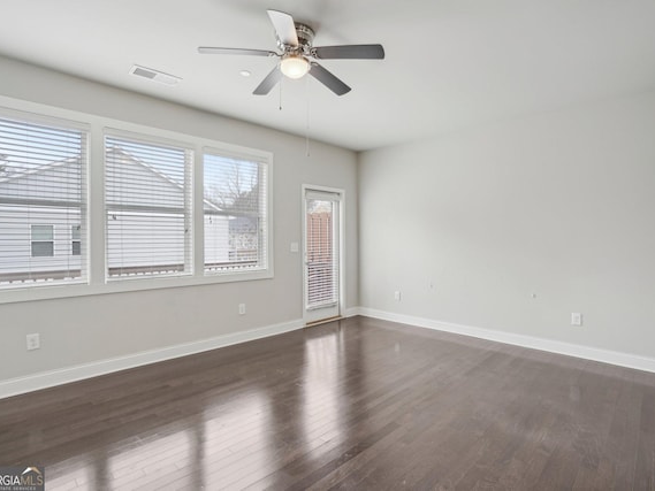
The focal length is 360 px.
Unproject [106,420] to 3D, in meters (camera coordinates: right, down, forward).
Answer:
(-1.60, 1.27, 2.68)

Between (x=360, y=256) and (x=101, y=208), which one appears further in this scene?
(x=360, y=256)

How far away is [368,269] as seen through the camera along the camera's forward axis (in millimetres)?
6100

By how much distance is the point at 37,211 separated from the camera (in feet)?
10.6

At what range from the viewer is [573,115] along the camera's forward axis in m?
3.91

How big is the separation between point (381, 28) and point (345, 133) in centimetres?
258

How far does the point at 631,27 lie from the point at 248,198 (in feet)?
13.2

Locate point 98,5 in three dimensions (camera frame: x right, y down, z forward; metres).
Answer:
(-1.46, -1.54, 2.36)

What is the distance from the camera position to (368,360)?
389cm

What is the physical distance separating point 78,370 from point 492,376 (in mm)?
3888

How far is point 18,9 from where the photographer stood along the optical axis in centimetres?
242

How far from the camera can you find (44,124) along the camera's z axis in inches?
128

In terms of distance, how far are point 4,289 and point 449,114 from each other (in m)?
4.71

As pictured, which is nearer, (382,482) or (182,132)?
(382,482)

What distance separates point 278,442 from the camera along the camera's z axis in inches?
92.4

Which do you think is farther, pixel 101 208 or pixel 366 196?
pixel 366 196

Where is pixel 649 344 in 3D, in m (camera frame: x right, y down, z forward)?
(3.22, 0.99, 3.50)

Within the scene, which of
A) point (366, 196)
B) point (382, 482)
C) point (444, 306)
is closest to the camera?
point (382, 482)

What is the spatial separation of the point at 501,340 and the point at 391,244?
2.11 m

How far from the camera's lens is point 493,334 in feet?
15.1

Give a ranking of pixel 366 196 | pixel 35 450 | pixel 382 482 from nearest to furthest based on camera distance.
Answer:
pixel 382 482 → pixel 35 450 → pixel 366 196

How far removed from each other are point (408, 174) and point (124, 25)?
3.98 metres

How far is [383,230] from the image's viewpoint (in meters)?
5.86
